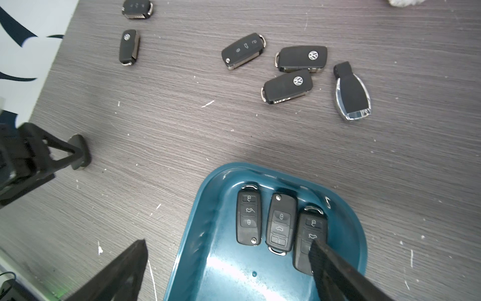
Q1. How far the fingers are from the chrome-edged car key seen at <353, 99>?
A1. Right now, the chrome-edged car key seen at <353, 99> is 8.6 in from the gripper tips.

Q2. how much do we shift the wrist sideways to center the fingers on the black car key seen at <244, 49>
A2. With respect to the gripper tips, the lateral displacement of the black car key seen at <244, 49> is 0.6 in right.

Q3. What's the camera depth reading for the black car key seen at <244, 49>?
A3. The z-distance from the camera to the black car key seen at <244, 49> is 10.2 in.

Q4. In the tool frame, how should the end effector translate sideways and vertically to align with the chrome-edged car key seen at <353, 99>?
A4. In the end effector's frame, pointing the fingers straight at the chrome-edged car key seen at <353, 99> calls for a shift of 5.9 in right and 1.9 in up.

